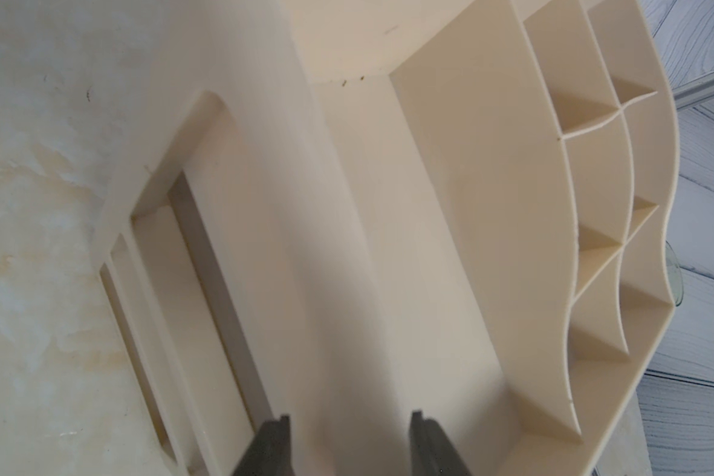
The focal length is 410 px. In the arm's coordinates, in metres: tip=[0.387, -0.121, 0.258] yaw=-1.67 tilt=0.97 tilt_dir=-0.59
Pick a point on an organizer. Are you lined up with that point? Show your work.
Organizer: at (382, 220)
Where the gripper would land if it went straight down: (339, 430)
Gap right in the image: about 0.029 m
Gap up in the image: about 0.057 m
Image right, in the arm's axes = (cos(yaw), sin(yaw)) = (cos(-1.67), sin(-1.67)) = (-0.099, -0.995)
Image up, in the arm's axes = (-sin(yaw), cos(yaw)) = (0.995, -0.099)
Move = gap right * image right + gap up * image up = 0.029 * (-0.099, -0.995) + 0.057 * (0.995, -0.099) = (0.054, -0.034) m
Goal = tip + move = (0.387, -0.121) + (0.054, -0.034) = (0.441, -0.155) m
Length of the move = sqrt(0.054^2 + (-0.034)^2) = 0.064 m
Lined up (within 0.02 m)? 0.064 >= 0.02, so no
